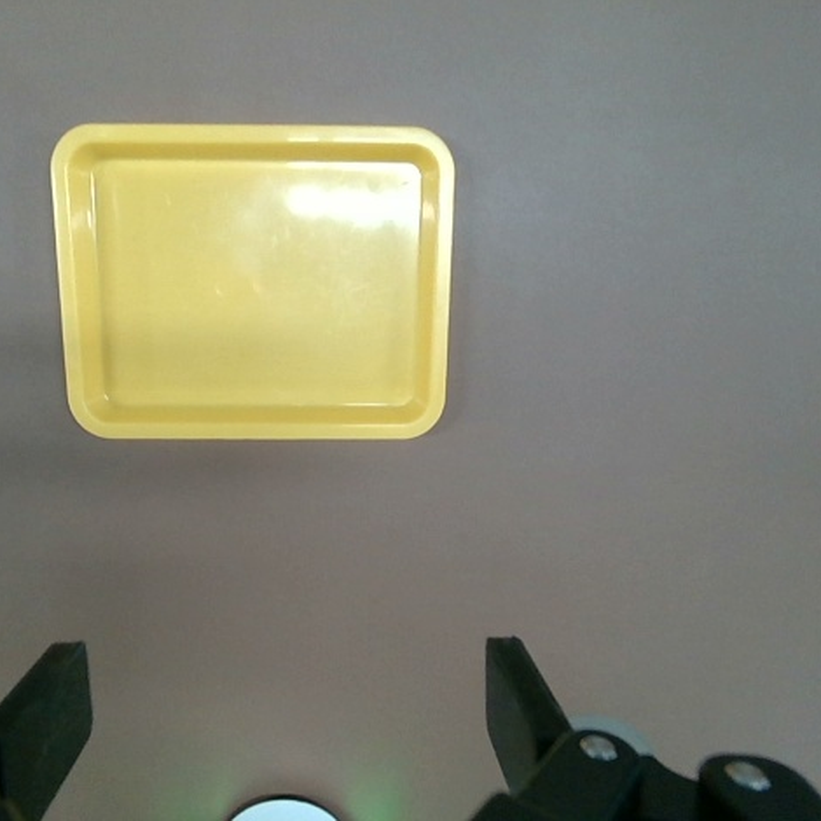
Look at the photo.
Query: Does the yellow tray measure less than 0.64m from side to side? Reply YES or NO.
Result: YES.
